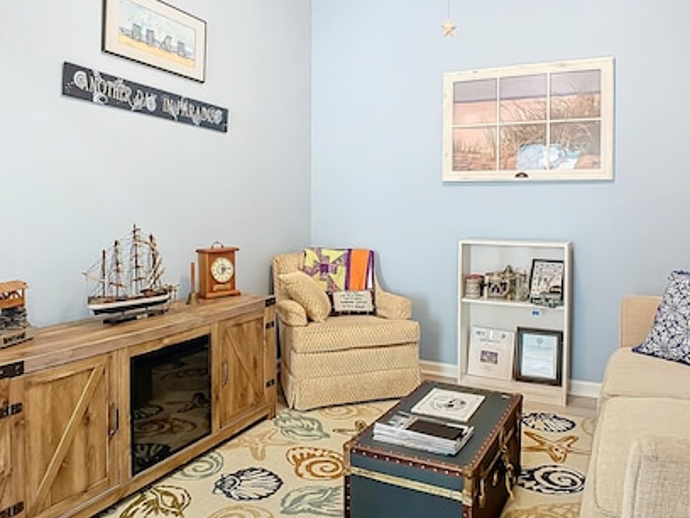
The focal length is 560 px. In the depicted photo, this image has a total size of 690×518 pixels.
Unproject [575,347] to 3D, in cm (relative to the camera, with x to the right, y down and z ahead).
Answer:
(142, 54, 348)

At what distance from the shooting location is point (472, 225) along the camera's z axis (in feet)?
12.1

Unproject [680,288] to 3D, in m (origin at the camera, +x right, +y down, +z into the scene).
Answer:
(1.53, 0.13, 2.56)

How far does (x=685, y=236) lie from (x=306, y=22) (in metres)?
2.87

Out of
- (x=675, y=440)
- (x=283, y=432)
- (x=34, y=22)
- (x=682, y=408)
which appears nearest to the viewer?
(x=675, y=440)

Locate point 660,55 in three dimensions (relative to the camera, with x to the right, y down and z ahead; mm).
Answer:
(1817, -1177, 3149)

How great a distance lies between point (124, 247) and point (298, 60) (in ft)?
6.59

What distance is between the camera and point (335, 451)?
267 centimetres

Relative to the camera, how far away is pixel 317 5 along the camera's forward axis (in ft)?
13.3

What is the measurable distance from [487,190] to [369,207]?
0.85 metres

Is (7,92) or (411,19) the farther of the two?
(411,19)

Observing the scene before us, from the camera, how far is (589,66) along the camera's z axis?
10.8 feet

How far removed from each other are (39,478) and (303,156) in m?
2.74

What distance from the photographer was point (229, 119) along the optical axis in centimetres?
334

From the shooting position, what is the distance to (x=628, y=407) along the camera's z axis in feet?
6.29

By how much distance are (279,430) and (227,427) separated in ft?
0.97

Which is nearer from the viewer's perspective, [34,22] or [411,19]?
[34,22]

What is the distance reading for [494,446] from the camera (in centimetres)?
191

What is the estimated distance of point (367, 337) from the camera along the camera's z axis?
3.21m

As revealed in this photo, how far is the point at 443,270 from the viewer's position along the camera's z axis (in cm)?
381

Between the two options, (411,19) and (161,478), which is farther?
(411,19)

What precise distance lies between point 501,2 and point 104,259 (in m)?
2.84

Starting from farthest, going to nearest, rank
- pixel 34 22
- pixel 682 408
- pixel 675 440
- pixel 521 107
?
pixel 521 107
pixel 34 22
pixel 682 408
pixel 675 440
